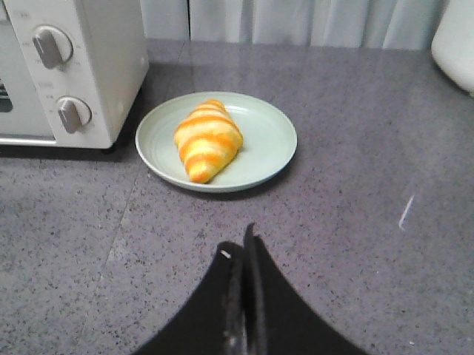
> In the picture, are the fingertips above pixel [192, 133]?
no
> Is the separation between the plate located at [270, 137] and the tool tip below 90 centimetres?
yes
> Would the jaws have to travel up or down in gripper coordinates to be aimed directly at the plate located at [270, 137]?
down
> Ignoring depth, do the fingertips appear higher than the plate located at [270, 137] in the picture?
no
